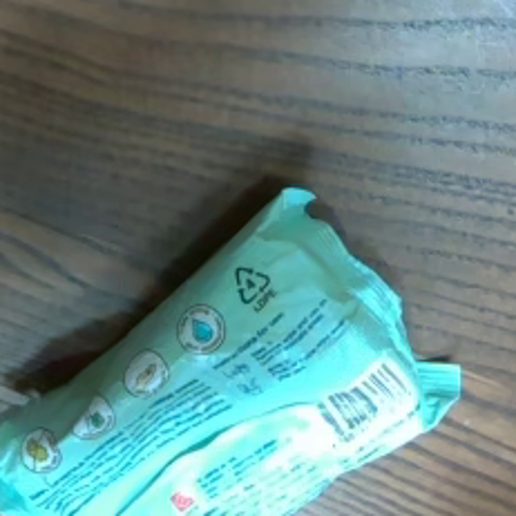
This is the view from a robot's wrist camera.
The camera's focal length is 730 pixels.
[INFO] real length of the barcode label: 0.024 m.
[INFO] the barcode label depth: 0.197 m.
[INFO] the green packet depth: 0.193 m.
